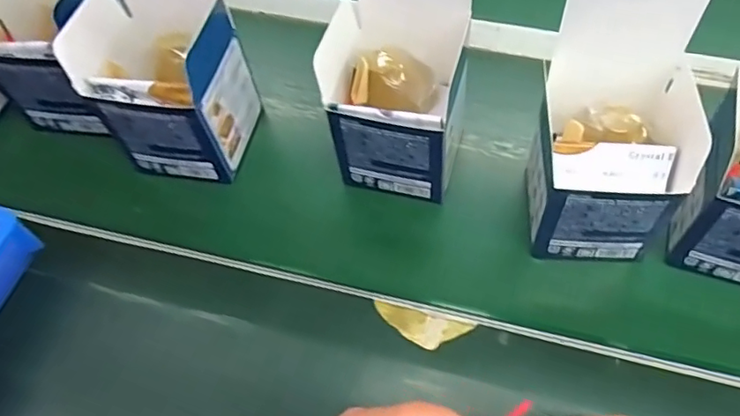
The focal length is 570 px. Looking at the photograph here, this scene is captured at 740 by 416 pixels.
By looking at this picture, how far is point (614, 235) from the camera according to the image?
1.210ft

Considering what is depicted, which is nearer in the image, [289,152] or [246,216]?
[289,152]

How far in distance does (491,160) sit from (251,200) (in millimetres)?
256

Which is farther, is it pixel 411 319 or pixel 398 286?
pixel 398 286

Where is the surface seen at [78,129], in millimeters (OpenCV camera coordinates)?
(-243, -68, 503)

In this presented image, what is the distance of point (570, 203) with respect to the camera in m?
0.34

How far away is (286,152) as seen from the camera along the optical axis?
1.761 feet

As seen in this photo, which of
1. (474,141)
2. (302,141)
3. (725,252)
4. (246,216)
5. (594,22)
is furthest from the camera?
(246,216)

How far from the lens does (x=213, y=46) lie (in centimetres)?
40.0

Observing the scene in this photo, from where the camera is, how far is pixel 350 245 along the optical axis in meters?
0.57

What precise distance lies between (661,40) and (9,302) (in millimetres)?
464

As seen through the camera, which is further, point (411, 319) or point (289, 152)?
point (289, 152)

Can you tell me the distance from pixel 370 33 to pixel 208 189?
276mm

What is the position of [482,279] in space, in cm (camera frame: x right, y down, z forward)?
(10.4, 6.6, 52.2)

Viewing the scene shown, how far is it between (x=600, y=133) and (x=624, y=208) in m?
0.05

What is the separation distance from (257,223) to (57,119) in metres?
0.20

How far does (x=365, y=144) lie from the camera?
1.307ft

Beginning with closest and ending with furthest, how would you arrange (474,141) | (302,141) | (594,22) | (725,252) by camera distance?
(594,22)
(725,252)
(474,141)
(302,141)

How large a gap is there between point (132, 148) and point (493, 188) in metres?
0.29

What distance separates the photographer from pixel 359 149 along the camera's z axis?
1.332 feet

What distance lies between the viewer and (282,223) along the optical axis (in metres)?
0.59

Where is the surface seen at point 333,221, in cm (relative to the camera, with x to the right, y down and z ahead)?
(-3.5, 1.3, 57.0)

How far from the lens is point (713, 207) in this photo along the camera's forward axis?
33.0 centimetres
